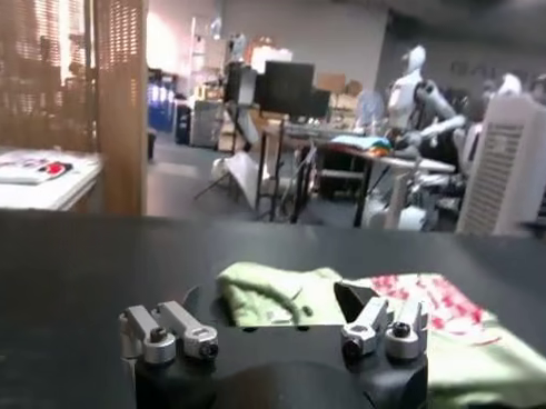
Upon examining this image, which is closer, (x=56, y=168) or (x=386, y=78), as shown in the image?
(x=56, y=168)

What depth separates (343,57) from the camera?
23.086 ft

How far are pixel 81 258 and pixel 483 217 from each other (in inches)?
61.10

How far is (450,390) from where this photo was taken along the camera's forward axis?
0.305 metres

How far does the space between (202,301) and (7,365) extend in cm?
19.6

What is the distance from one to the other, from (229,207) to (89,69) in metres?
2.262

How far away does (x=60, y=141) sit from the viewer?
125.9cm

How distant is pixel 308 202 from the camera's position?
151.77 inches

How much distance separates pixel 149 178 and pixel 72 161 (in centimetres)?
324.0

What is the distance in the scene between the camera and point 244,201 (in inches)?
143.71

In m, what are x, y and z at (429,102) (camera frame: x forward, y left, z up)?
(2.790, -1.169, 0.761)

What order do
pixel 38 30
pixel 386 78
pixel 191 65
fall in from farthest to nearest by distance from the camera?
pixel 386 78 > pixel 191 65 > pixel 38 30

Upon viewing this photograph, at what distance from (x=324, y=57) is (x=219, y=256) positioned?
279.66 inches

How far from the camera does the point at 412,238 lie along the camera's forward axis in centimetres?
73.5

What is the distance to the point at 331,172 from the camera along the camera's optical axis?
413.2 centimetres

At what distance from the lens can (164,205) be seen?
10.776ft

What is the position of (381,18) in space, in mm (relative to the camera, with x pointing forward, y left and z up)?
(6946, -2036, 3495)

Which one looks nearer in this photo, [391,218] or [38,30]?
[38,30]

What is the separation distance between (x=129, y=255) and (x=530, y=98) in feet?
4.746

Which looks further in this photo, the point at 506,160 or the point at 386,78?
the point at 386,78

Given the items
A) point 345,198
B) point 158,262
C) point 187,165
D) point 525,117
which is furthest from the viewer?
point 187,165

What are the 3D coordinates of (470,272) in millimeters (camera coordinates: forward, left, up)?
(617, -325, -113)

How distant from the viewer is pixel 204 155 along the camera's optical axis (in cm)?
573.0
